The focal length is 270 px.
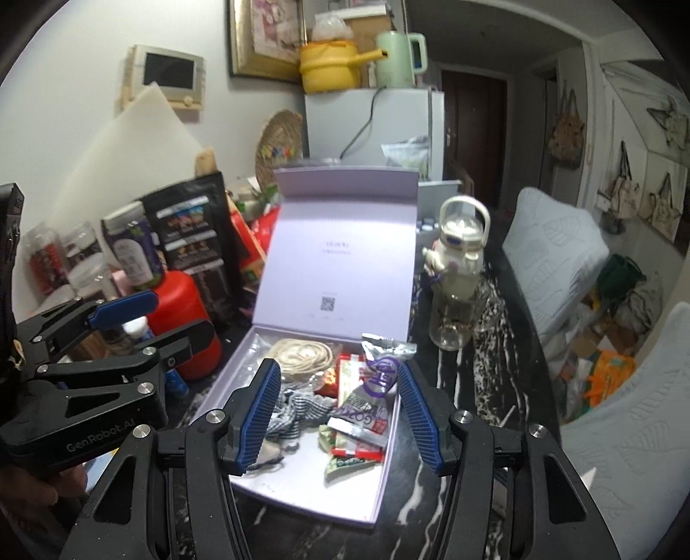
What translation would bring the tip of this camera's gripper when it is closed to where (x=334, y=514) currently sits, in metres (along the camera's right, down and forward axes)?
(-0.005, 0.156, 0.043)

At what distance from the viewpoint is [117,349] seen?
0.827 feet

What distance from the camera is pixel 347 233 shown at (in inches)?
15.14

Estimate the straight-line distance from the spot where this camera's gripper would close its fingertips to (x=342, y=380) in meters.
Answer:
0.198

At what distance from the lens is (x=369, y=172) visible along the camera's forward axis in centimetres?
35.5

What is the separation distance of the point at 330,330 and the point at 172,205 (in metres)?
0.303

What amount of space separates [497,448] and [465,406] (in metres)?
0.290

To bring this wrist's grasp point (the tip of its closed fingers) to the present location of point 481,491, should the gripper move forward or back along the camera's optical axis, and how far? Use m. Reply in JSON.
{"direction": "back", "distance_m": 0.083}

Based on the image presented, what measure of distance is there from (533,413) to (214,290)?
0.528 meters

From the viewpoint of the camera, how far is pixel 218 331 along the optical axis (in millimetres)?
441

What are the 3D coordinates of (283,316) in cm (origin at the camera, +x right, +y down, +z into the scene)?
(-7.9, 3.2, 37.2)

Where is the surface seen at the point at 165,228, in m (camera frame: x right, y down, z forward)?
(-0.266, -0.100, 0.335)

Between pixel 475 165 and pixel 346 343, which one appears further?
pixel 475 165

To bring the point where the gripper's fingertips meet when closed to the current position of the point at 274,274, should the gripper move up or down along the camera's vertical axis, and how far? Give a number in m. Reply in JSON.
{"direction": "up", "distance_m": 0.065}

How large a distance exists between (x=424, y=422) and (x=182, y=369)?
37.4 centimetres

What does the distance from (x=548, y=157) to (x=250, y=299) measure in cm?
292.8

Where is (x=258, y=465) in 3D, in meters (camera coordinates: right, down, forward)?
(-0.093, 0.195, 0.246)

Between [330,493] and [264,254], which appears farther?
[264,254]

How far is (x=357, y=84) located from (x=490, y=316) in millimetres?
887

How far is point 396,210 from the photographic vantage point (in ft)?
1.240

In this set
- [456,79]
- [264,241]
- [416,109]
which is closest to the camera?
[264,241]

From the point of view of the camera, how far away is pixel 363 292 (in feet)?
1.173

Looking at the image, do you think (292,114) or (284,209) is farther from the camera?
(292,114)

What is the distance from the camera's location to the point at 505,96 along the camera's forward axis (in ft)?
7.213

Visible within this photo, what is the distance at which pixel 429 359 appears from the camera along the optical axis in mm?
382

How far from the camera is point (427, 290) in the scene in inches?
20.59

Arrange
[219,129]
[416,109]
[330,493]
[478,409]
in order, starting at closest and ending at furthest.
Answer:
1. [330,493]
2. [478,409]
3. [219,129]
4. [416,109]
